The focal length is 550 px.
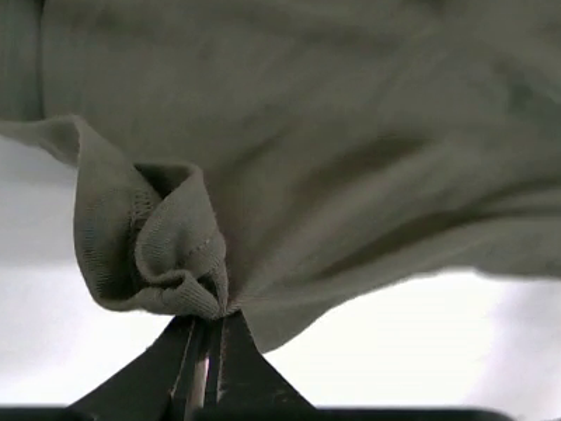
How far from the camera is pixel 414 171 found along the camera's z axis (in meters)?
0.32

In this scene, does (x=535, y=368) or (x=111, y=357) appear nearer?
(x=111, y=357)

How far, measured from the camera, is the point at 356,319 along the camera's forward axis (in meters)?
0.41

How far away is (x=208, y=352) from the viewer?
4.13 inches

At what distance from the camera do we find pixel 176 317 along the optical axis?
0.13 metres

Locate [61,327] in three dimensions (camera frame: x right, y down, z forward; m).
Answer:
(-0.117, 0.062, 0.280)

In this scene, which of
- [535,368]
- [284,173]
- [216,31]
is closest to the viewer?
[216,31]

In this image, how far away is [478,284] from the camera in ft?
1.56

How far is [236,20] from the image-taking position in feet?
0.88

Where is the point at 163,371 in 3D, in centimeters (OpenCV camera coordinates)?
(-2.1, 2.8, 9.4)

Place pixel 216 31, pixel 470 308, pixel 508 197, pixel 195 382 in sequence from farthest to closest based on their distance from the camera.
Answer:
pixel 470 308 → pixel 508 197 → pixel 216 31 → pixel 195 382

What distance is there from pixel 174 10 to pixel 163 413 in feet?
0.71

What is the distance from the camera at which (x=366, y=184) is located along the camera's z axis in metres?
0.31

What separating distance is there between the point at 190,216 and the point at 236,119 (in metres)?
0.14

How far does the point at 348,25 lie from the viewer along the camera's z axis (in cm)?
29.6

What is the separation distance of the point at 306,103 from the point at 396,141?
0.06 meters

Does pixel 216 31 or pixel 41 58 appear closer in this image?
pixel 41 58

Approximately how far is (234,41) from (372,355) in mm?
272

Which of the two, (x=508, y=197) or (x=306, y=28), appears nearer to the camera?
(x=306, y=28)

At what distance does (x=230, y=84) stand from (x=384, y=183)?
0.328 feet

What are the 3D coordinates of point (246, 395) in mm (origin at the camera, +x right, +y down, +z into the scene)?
(-5, 28, 83)

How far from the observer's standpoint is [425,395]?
503mm

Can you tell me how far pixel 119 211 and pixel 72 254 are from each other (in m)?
0.14
